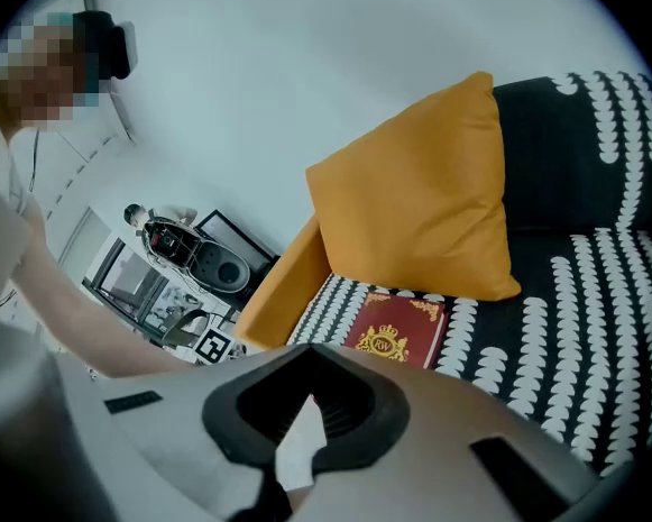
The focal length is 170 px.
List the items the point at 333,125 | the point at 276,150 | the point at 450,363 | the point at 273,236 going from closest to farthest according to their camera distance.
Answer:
the point at 450,363, the point at 333,125, the point at 276,150, the point at 273,236

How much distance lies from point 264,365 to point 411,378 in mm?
72

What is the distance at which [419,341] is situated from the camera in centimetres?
25.2

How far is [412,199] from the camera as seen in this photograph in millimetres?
246

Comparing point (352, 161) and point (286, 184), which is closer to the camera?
point (352, 161)

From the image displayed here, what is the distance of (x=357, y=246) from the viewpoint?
1.304ft

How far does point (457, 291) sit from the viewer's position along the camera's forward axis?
0.258m

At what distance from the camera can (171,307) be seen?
69.69 inches

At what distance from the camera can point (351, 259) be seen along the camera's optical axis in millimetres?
441

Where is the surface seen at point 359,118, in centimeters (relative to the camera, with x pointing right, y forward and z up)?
(10.1, 39.4, 40.4)

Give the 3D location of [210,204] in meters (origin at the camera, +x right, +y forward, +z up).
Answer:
(-1.291, 1.612, 0.626)

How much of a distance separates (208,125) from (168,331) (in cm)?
155.4

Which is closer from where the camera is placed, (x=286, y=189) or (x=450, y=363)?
(x=450, y=363)

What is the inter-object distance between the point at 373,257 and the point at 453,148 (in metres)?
0.248

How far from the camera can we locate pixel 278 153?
0.644 meters

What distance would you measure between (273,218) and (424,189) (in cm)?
111.6

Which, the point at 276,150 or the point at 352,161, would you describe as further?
the point at 276,150

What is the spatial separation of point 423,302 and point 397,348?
93 millimetres

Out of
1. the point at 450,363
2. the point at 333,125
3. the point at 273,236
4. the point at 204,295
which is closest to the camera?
the point at 450,363

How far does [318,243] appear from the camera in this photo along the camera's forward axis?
24.71 inches

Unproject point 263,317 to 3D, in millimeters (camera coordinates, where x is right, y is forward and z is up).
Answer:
(-203, 520, -185)

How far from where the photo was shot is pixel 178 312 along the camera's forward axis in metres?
1.842

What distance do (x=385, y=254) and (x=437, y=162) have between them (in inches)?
7.36
